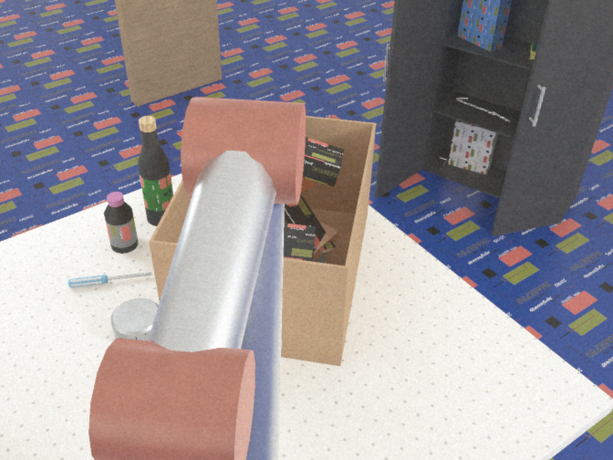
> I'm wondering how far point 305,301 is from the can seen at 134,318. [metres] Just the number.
0.309
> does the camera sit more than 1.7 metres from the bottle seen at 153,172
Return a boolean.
false
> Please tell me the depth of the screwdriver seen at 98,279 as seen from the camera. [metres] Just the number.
1.276
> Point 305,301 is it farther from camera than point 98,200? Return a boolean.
false
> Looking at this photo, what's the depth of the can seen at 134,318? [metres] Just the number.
1.178
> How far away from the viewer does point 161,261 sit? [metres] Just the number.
1.071
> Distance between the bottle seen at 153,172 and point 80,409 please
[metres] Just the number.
0.463
